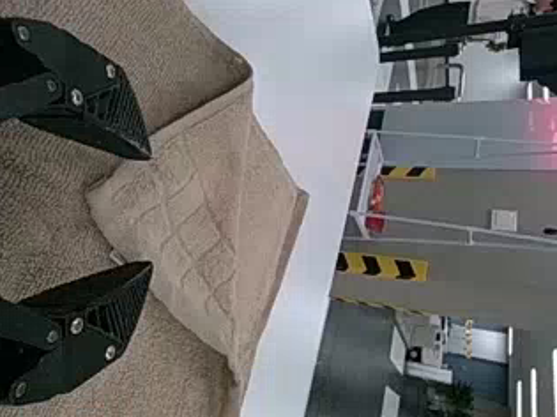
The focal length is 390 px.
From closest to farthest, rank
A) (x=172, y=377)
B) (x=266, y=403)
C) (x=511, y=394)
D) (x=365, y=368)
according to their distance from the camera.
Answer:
(x=172, y=377) < (x=266, y=403) < (x=365, y=368) < (x=511, y=394)

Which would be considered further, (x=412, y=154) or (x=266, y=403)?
(x=412, y=154)

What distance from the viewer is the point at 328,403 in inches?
132.17

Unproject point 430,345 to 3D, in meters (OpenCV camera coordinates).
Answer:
(3.237, 2.915, 8.059)

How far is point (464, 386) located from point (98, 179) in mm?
14850

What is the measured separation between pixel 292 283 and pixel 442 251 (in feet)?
5.990

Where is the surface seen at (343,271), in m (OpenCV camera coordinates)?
(0.389, 0.372, 2.272)

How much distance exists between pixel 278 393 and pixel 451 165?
2.204m

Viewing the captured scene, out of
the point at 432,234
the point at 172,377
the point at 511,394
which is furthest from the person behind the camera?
the point at 511,394

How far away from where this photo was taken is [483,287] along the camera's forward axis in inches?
76.85

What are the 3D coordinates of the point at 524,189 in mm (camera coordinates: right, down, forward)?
(1344, -102, 2055)

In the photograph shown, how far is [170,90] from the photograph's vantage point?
249 millimetres

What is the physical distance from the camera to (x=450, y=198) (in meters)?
2.194

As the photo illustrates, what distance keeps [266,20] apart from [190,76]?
0.145m

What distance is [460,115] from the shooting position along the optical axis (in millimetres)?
2450

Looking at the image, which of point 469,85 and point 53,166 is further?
point 469,85

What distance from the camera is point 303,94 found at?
44.9 cm

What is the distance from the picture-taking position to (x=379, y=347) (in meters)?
5.240

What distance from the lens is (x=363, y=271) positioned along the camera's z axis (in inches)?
86.93

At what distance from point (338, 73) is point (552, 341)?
9.183 meters

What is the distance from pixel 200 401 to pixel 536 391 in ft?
34.868

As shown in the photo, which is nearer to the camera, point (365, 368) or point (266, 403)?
point (266, 403)

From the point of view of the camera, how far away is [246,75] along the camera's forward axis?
0.293m
